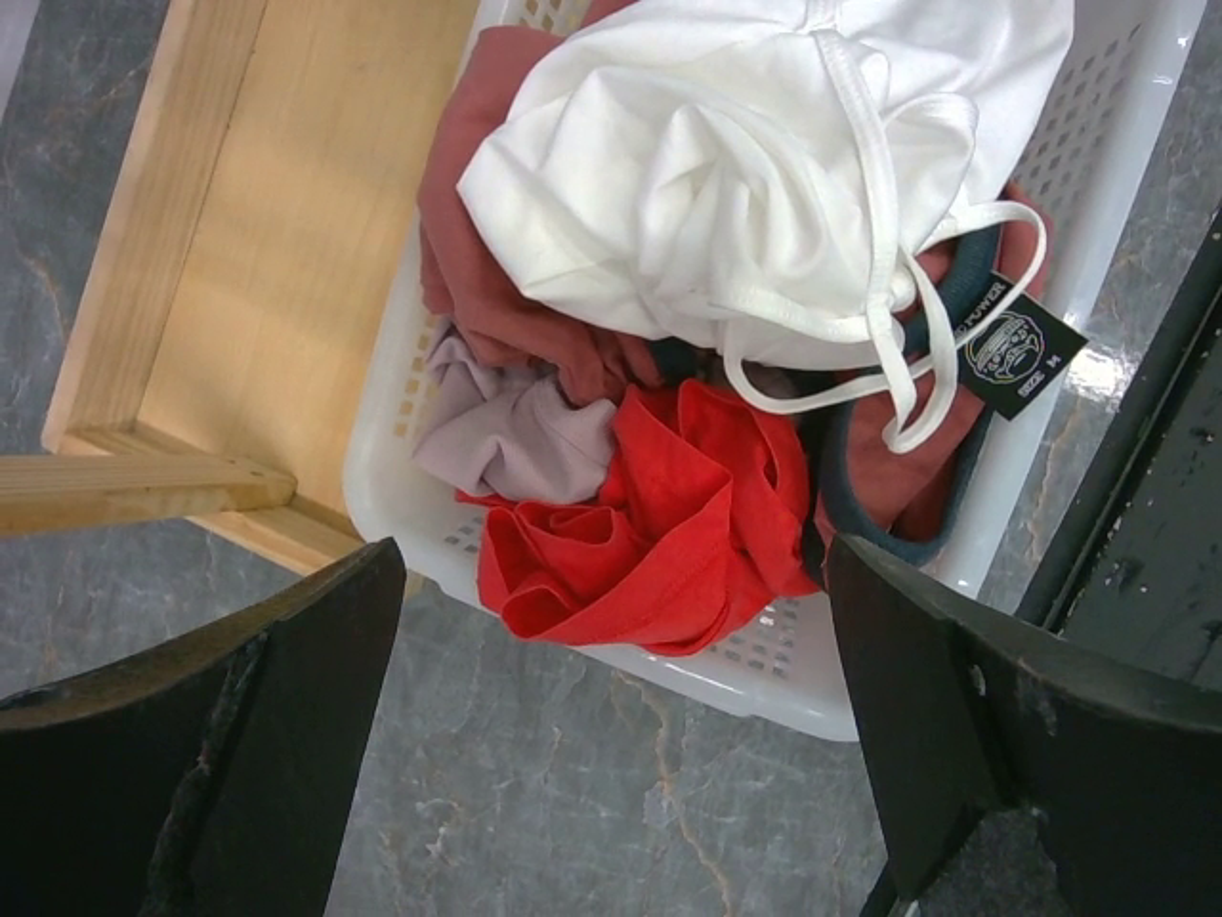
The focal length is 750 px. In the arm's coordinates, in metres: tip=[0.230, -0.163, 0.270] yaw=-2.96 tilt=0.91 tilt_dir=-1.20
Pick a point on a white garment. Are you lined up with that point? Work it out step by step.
White garment: pixel (764, 155)
Going straight down, the gripper lands at: (709, 512)
Error right in the picture ~ 0.026 m
Error up in the picture ~ 0.106 m
Picture right, in the arm's axes = (cos(yaw), sin(yaw)) = (cos(-2.96), sin(-2.96)) = (-0.984, -0.181)
Picture up, in the arm's axes = (-sin(yaw), cos(yaw)) = (0.181, -0.984)
Move = error right * picture right + error up * picture up = 0.026 * (-0.984, -0.181) + 0.106 * (0.181, -0.984) = (-0.006, -0.109) m
New position = tip + move = (0.230, -0.163) + (-0.006, -0.109) = (0.224, -0.272) m
Length of the move = sqrt((-0.006)**2 + (-0.109)**2) = 0.109 m
Lined up (within 0.02 m)? 0.109 >= 0.02, so no
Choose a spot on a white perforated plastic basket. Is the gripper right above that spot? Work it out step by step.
White perforated plastic basket: pixel (1096, 169)
Going straight down, the gripper lands at: (709, 512)
Error right in the picture ~ 0.141 m
Error up in the picture ~ 0.126 m
Picture right, in the arm's axes = (cos(yaw), sin(yaw)) = (cos(-2.96), sin(-2.96)) = (-0.984, -0.181)
Picture up, in the arm's axes = (-sin(yaw), cos(yaw)) = (0.181, -0.984)
Move = error right * picture right + error up * picture up = 0.141 * (-0.984, -0.181) + 0.126 * (0.181, -0.984) = (-0.116, -0.150) m
New position = tip + move = (0.230, -0.163) + (-0.116, -0.150) = (0.114, -0.313) m
Length of the move = sqrt((-0.116)**2 + (-0.150)**2) = 0.190 m
Lined up (within 0.02 m)? 0.190 >= 0.02, so no
